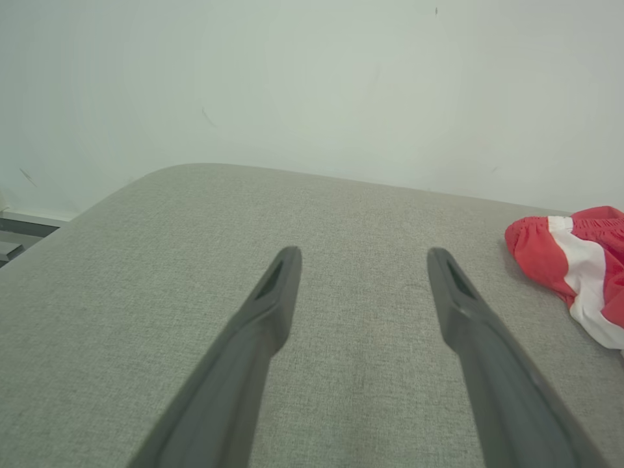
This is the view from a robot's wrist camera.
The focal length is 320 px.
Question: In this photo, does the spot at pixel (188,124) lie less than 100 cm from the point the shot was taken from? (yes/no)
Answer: Yes.

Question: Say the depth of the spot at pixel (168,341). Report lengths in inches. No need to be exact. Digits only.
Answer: 8

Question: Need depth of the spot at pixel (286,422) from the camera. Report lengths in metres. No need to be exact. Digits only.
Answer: 0.17

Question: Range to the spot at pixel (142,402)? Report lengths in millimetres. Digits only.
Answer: 184

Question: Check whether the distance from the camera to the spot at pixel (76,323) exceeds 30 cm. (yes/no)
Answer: No.

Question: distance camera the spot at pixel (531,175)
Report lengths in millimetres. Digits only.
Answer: 578

